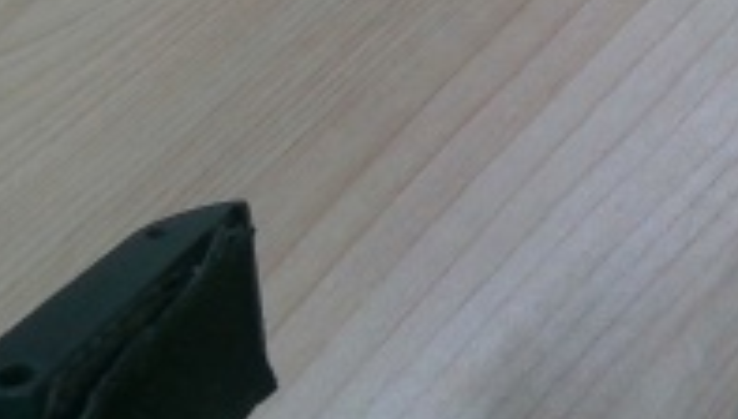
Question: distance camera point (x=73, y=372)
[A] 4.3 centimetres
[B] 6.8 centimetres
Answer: B

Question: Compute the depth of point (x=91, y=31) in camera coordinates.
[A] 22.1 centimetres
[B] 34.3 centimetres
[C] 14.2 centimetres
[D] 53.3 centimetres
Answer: A

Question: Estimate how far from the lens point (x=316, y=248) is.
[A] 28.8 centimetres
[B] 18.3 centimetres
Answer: B

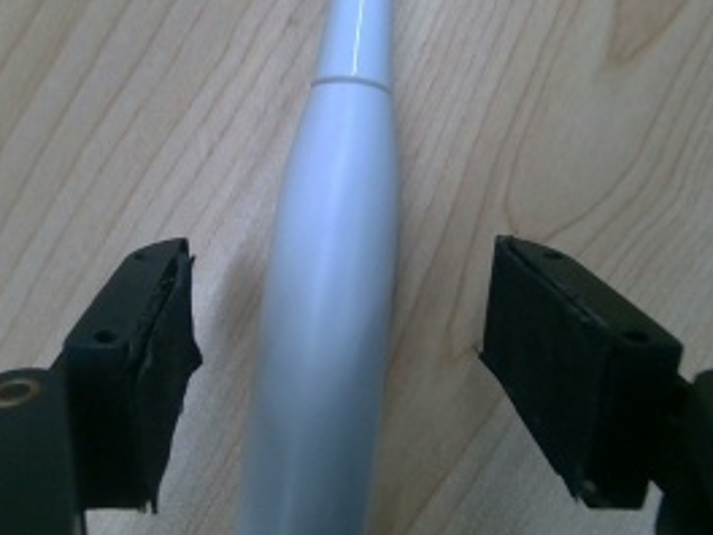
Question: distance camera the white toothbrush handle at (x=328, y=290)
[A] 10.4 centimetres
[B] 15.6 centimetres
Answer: A

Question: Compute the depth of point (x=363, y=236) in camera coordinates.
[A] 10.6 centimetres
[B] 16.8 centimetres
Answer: A

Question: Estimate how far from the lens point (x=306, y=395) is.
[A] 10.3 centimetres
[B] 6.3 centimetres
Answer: A

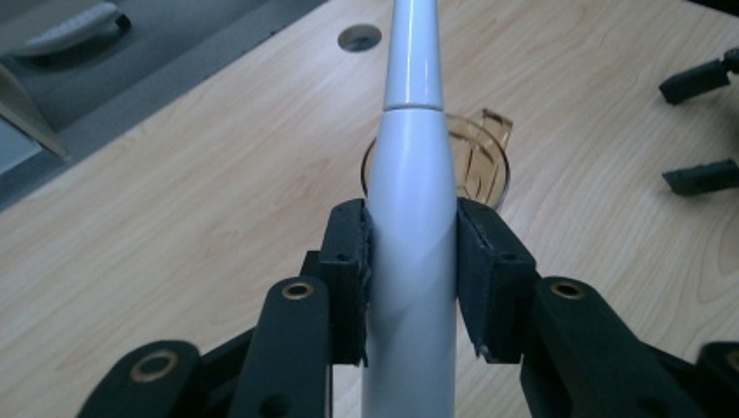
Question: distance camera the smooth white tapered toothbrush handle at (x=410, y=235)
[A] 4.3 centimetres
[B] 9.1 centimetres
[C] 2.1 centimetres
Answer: B

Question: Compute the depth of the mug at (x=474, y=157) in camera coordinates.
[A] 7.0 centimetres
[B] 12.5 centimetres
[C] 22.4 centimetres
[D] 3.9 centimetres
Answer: C

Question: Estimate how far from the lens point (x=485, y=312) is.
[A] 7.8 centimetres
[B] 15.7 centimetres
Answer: A

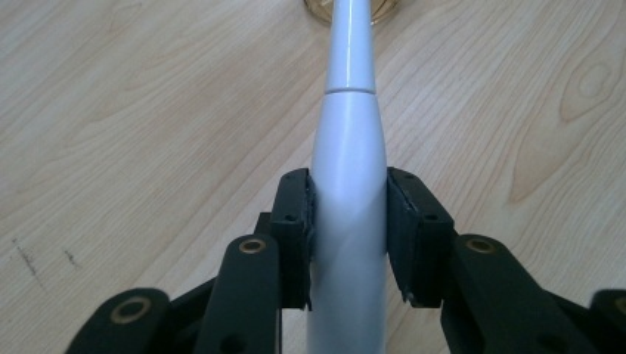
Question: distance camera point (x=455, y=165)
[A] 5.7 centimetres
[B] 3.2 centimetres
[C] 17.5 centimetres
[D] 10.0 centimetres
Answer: C

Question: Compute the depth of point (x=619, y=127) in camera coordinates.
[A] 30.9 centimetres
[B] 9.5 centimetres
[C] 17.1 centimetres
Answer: C

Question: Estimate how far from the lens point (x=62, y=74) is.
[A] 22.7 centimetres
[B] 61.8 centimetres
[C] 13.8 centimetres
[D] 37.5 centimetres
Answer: A

